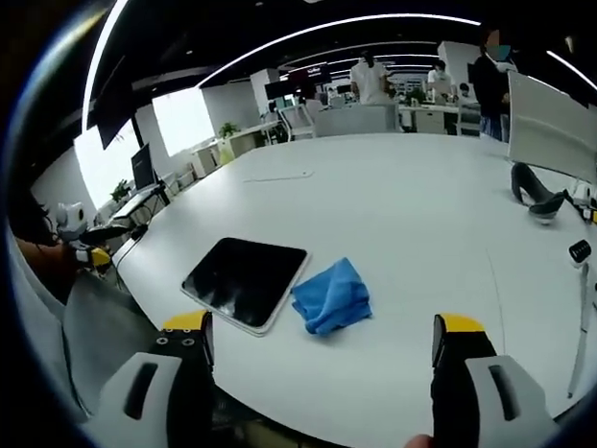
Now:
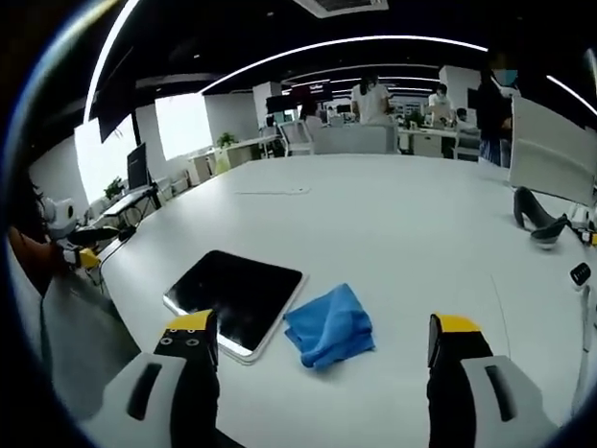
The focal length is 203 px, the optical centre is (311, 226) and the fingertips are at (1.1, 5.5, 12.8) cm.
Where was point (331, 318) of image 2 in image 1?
[332, 288]
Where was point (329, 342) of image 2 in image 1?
[330, 310]
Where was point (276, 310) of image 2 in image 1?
[283, 286]
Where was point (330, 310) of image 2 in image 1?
[331, 281]
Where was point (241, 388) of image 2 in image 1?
[254, 358]
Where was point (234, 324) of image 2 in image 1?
[246, 302]
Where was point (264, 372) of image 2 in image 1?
[274, 342]
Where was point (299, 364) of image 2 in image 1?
[305, 331]
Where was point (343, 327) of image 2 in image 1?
[342, 296]
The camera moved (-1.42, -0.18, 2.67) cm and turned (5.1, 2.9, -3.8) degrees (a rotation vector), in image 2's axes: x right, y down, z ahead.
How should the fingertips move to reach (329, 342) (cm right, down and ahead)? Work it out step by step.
Same point in image 1: (330, 310)
Lens distortion: too large to triangulate
Depth: about 17.2 cm
Right of the camera: about 1.8 cm
Down from the camera: about 11.3 cm
From the fingertips = (right, down, depth) - fingertips = (1.8, 11.3, 17.2) - (1.1, 5.5, 12.8) = (0.7, 5.8, 4.4) cm
Would closing now pinch that exact spot? no
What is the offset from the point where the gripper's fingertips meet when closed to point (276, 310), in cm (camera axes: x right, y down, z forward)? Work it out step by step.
Same point in image 1: (283, 286)
Lens distortion: small
Without the rotation = (283, 286) rotated by (-5.1, -2.9, 3.8) degrees = (267, 304)
Shift in x = 267 - 276 = -9 px, too small to triangulate
Depth: about 24.5 cm
Right of the camera: about -4.5 cm
Down from the camera: about 11.0 cm
From the fingertips = (right, down, depth) - fingertips = (-4.5, 11.0, 24.5) - (1.1, 5.5, 12.8) = (-5.6, 5.5, 11.7) cm
Would closing now pinch that exact spot? no
